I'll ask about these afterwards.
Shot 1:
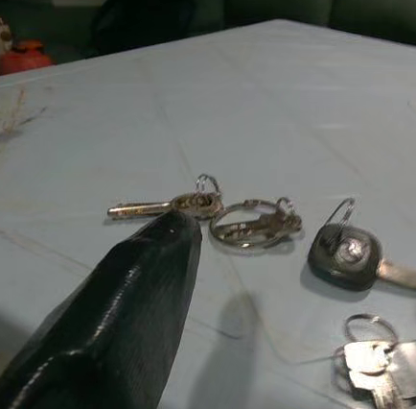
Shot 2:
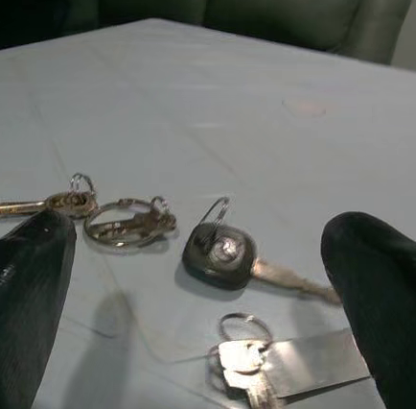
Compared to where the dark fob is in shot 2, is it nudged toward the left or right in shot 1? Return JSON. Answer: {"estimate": "right"}
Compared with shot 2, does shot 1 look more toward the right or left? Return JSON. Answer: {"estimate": "left"}
